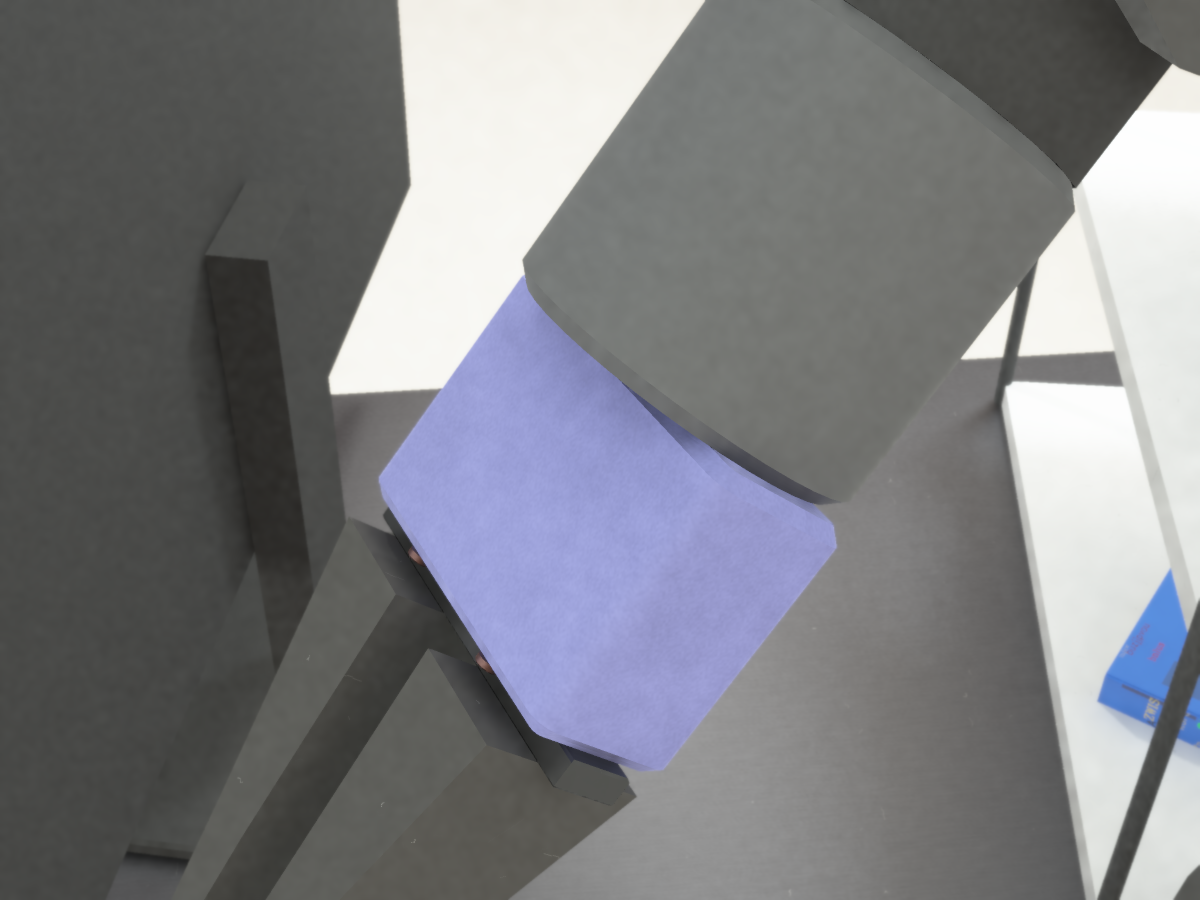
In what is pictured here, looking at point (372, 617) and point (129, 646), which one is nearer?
point (372, 617)

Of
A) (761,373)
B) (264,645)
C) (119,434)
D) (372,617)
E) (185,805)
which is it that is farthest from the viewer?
(264,645)

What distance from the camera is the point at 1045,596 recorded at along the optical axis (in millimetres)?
894

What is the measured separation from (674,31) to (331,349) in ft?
6.548

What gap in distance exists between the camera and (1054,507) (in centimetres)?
94.7

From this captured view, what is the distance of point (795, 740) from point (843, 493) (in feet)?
1.861

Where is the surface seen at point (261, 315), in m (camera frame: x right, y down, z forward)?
(-0.134, -0.053, 0.673)

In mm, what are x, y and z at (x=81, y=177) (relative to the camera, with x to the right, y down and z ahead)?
(-165, -86, 541)

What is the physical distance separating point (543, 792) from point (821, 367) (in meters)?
0.088

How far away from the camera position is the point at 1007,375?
1024 millimetres

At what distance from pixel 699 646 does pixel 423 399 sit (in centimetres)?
76.9

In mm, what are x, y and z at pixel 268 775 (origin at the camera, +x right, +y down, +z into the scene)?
(-63, 62, 325)

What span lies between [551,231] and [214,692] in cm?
60.4

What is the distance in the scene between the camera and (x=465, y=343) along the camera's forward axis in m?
2.102

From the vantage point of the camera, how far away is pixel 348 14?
831 millimetres

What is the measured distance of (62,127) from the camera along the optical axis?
52.3cm

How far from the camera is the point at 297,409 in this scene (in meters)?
0.716

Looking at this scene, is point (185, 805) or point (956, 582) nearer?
point (185, 805)

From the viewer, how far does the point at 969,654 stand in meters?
0.882

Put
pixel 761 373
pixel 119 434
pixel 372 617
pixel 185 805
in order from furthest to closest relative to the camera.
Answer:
pixel 185 805 > pixel 119 434 > pixel 372 617 > pixel 761 373

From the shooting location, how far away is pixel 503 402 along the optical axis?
1.028 ft

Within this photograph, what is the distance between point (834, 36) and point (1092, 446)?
771mm
